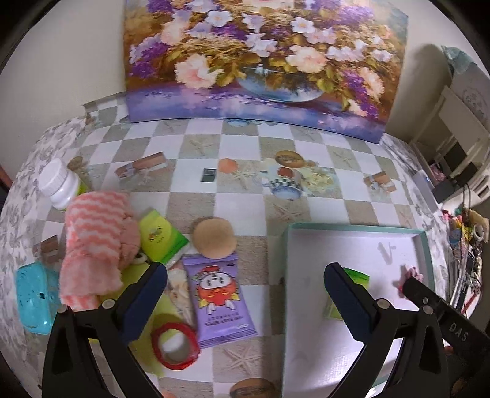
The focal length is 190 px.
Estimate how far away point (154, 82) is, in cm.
26.9
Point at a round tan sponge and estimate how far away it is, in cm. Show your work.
Pixel: (214, 237)
Edges: (210, 217), (216, 259)
Size in pixels = sqrt((216 - 210)^2 + (259 - 217)^2) = 42 px
True size: about 5.1 cm
Depth = focal length * true size / size in pixels = 190 * 5.1 / 42 = 23.1 cm
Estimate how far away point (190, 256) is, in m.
0.21
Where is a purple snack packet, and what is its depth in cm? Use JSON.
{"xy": [219, 298], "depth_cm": 17.8}
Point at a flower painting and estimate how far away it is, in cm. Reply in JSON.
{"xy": [263, 58], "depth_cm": 25.2}
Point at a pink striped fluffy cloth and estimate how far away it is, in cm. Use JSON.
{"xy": [92, 242], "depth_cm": 12.4}
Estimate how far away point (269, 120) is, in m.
0.34
